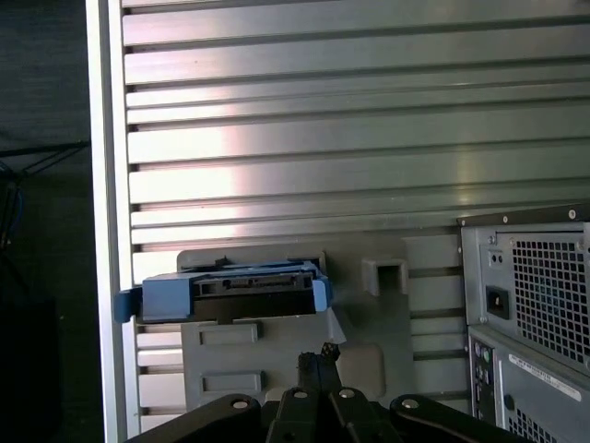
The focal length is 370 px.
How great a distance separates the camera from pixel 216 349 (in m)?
0.343

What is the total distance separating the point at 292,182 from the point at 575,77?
294 millimetres

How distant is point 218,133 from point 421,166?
0.201 meters

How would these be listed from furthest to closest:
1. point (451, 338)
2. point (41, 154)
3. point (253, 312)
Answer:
point (41, 154) → point (451, 338) → point (253, 312)

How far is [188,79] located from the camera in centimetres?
36.0

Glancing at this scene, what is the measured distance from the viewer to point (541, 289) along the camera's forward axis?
0.252 m

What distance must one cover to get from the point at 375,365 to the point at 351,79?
268 mm

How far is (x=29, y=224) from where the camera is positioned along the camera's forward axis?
1.198 metres

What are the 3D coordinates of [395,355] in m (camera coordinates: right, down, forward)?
(0.095, 0.123, 0.345)

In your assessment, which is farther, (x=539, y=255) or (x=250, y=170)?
(x=250, y=170)

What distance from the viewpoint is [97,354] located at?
1176 millimetres

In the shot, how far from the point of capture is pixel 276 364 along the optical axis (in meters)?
0.345

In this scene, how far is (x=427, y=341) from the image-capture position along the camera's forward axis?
1.147ft

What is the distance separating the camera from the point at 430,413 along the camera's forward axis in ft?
0.348

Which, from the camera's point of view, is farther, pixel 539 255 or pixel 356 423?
pixel 539 255

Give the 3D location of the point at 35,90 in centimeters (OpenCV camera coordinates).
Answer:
(-87.6, -45.4, 121.5)

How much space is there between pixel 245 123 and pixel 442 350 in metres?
0.292

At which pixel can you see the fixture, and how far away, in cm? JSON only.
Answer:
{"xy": [388, 314], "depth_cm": 34.6}
